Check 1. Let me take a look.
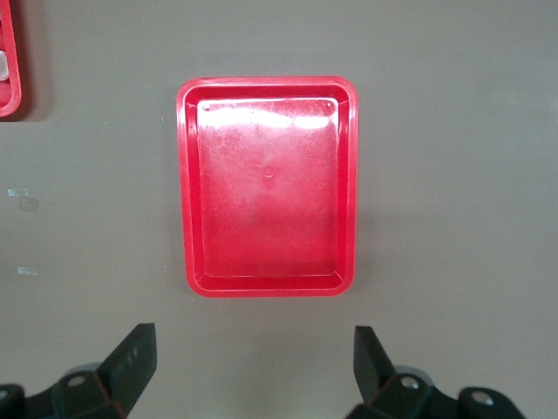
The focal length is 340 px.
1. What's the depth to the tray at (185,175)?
approximately 20.0 inches
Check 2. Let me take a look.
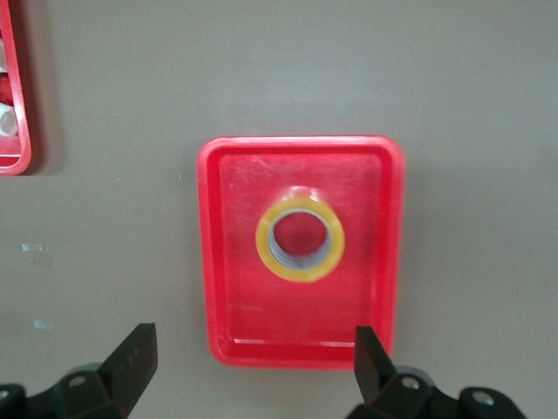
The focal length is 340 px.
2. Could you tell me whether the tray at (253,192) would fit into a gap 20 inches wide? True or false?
true
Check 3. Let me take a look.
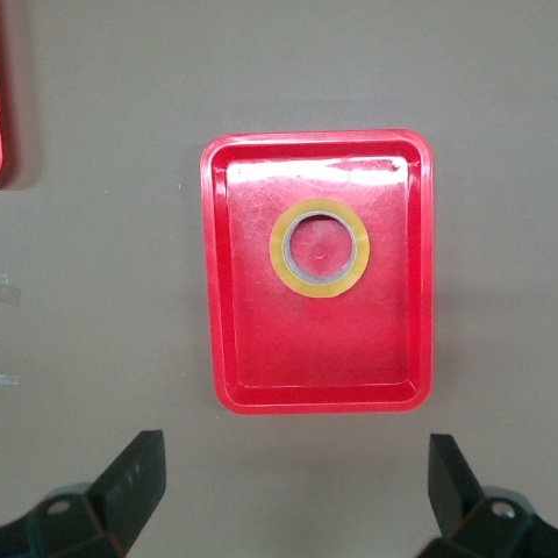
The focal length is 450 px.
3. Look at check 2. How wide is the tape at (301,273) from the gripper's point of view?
approximately 4.5 inches
